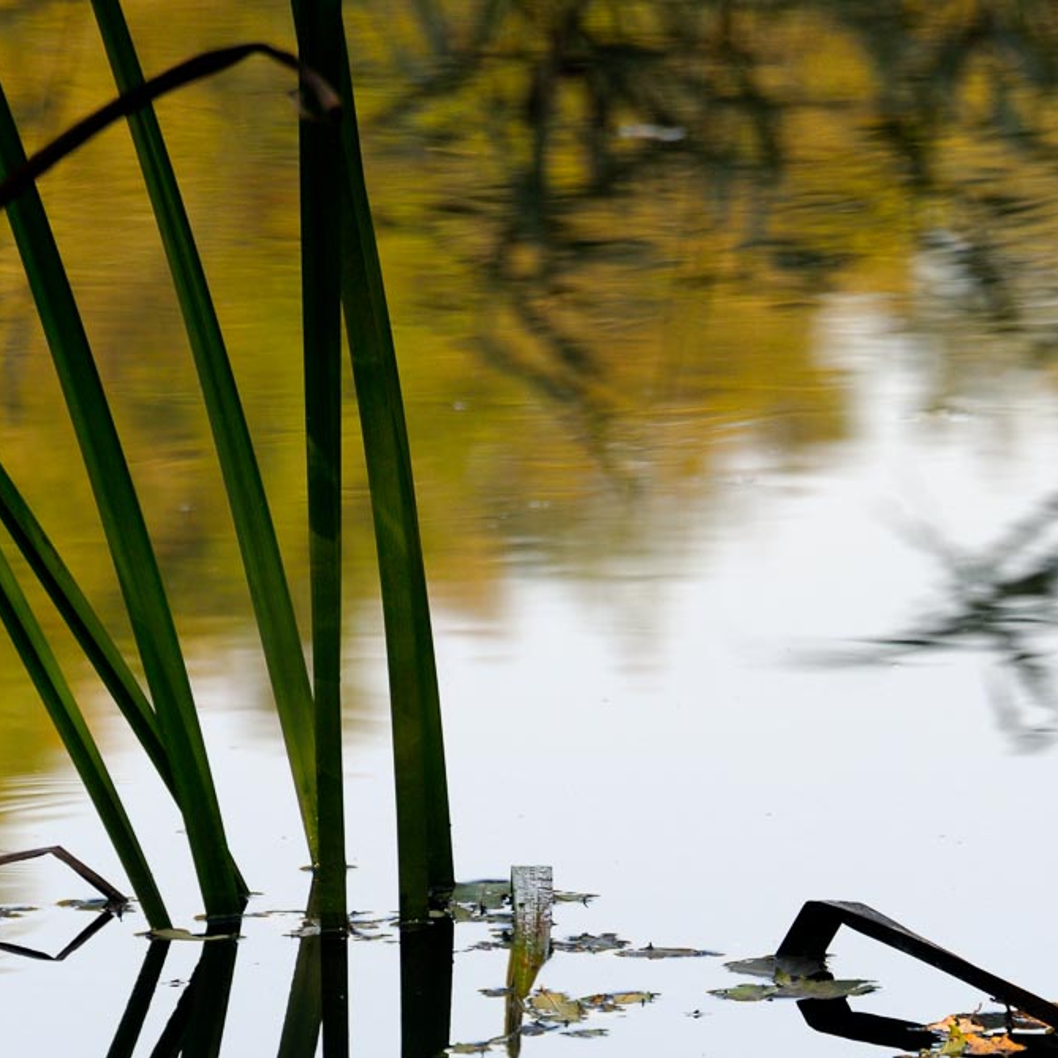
The true length of the small leaf debris on water at (x=793, y=989), not its pixel size, is 0.07 m.
